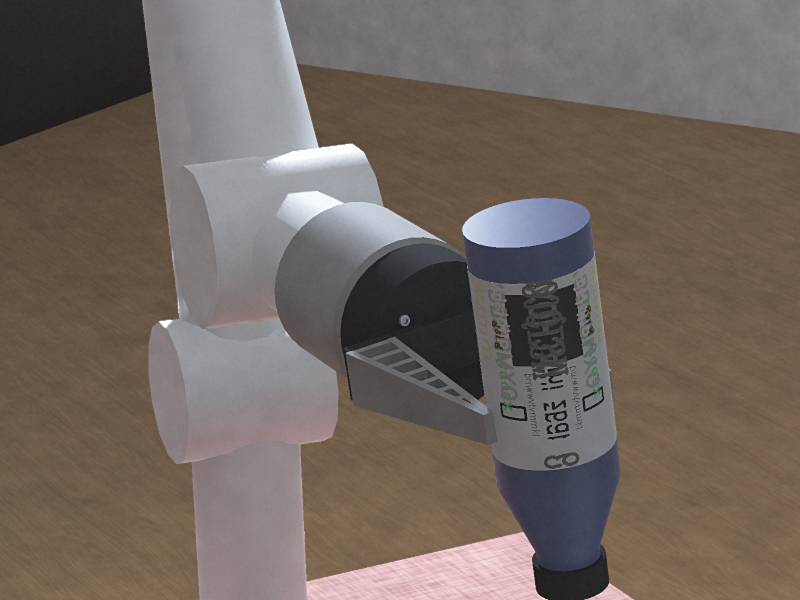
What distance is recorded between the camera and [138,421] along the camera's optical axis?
412.9 centimetres

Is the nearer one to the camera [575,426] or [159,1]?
[575,426]

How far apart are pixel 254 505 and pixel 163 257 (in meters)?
3.095

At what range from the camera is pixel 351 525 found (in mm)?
3774

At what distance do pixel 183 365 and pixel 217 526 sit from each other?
0.098m

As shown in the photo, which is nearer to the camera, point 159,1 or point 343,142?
point 159,1

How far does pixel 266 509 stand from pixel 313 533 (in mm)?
2053

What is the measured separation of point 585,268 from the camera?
1250 mm

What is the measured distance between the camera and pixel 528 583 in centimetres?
191.7

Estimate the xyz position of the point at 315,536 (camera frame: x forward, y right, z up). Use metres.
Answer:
(3.747, -0.097, -0.272)

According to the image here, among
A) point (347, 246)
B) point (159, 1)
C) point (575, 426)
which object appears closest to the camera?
point (575, 426)

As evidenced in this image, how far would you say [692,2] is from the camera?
5356 millimetres

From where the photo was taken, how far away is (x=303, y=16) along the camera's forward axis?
19.115ft

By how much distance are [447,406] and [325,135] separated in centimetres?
411.7

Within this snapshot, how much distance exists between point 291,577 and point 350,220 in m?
0.372

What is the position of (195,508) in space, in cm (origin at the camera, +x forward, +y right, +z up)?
(173.0, -10.9, -11.1)

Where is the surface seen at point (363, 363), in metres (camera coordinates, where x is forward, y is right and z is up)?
(1.328, -0.015, -0.026)

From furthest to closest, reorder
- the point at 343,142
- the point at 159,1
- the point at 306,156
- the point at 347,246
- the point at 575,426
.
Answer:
1. the point at 343,142
2. the point at 159,1
3. the point at 306,156
4. the point at 347,246
5. the point at 575,426

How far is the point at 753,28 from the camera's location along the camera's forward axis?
5.304 metres

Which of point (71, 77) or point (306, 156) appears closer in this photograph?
point (306, 156)

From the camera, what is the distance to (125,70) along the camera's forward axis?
18.505 feet

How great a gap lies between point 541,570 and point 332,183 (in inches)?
9.85

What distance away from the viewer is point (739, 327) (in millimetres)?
4397
